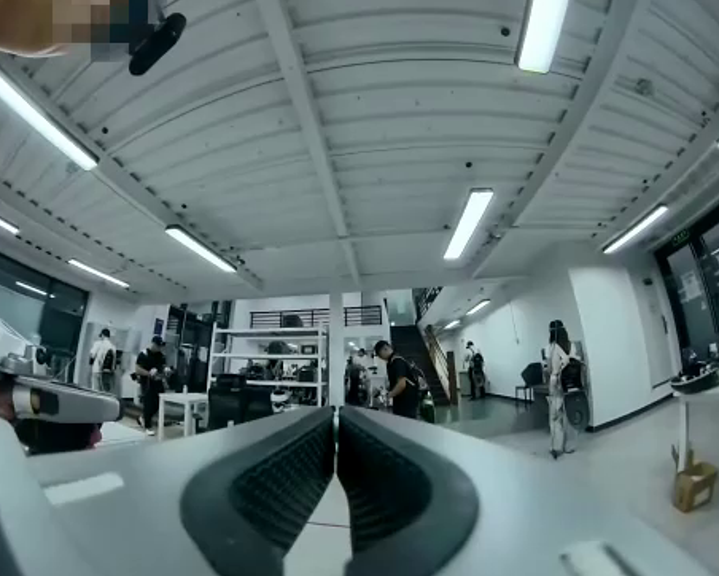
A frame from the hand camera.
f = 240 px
What's the distance to the spot at (528, 179) from the camera position? Roughly 1.50 meters.
Tell me if the spot at (275, 180) is nearer to the camera than 0.9 meters. Reply YES or NO. NO.
Does the spot at (260, 489) fall at a range of less than 0.04 meters from the camera? Reply YES or NO. NO.
Tell me: the spot at (280, 471) or the spot at (541, 137), which is nearer the camera? The spot at (280, 471).
Along the viewing direction, how far away is the spot at (474, 169)? Roughly 1.48 meters.
How far back from the lens is the spot at (436, 191)? Roughly 1.70 meters.
